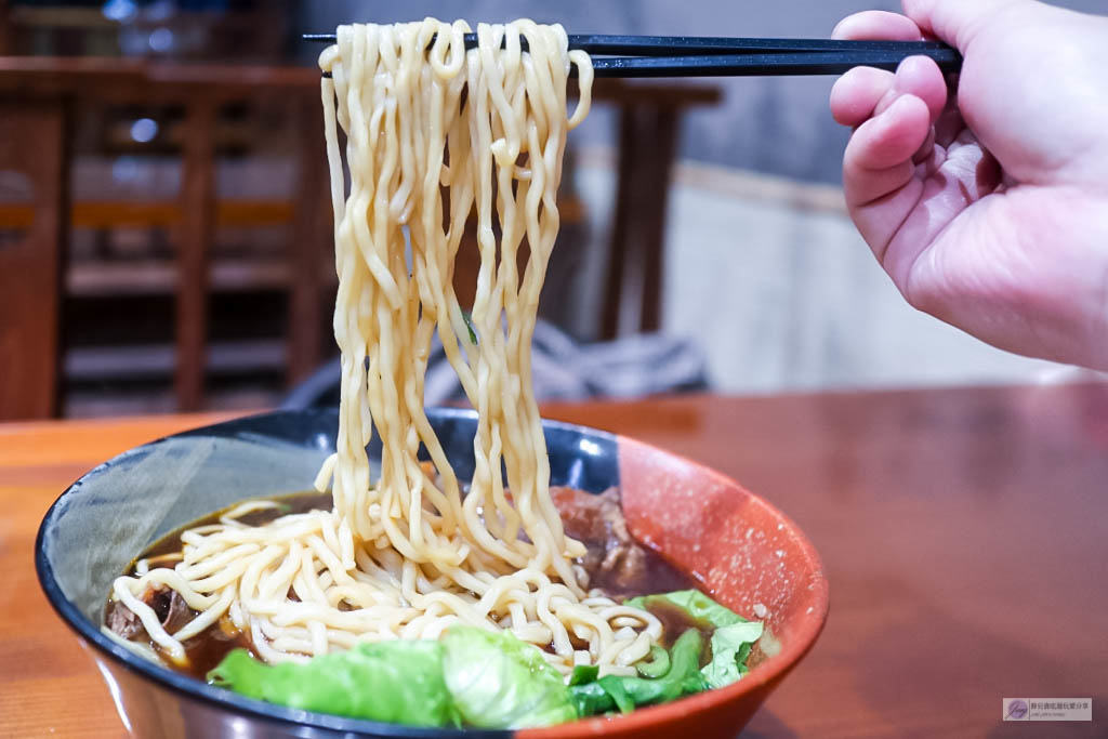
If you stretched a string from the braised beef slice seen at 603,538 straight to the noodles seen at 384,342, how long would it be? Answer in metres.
approx. 0.091 m

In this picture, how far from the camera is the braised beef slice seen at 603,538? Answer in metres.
approx. 0.448 m

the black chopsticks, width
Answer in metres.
approx. 0.008 m

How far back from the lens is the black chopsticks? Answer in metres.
approx. 0.403 m

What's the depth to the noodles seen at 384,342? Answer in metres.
approx. 0.415 m

